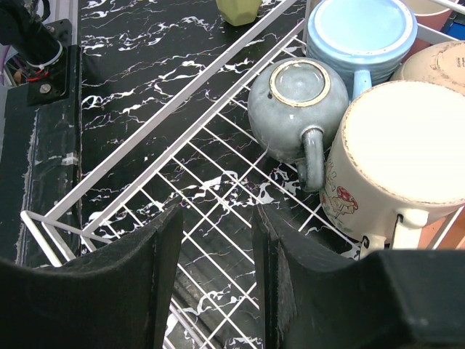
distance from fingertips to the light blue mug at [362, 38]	22.9 cm
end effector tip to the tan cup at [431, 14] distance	32.9 cm
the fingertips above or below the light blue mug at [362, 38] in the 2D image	below
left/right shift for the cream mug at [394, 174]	right: 11.2 cm
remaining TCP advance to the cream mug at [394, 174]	3.2 cm
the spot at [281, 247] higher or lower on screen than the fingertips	lower
